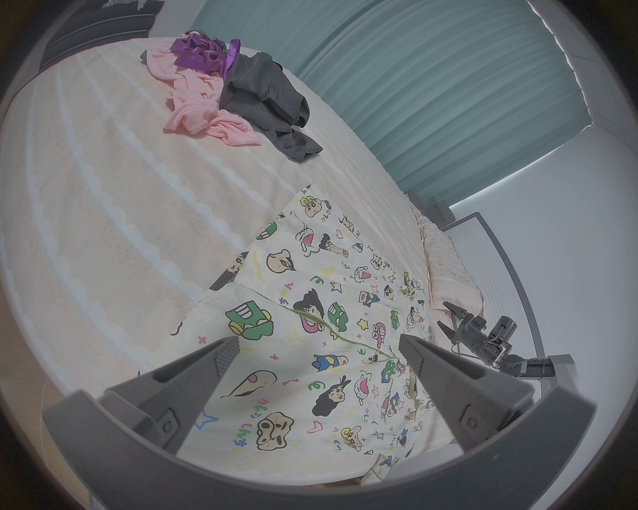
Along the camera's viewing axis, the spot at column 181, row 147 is 0.181m out.
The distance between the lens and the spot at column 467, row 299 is 0.661m.
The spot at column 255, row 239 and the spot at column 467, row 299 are 0.955m apart.
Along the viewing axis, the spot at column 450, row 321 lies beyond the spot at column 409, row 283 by 0.287m.
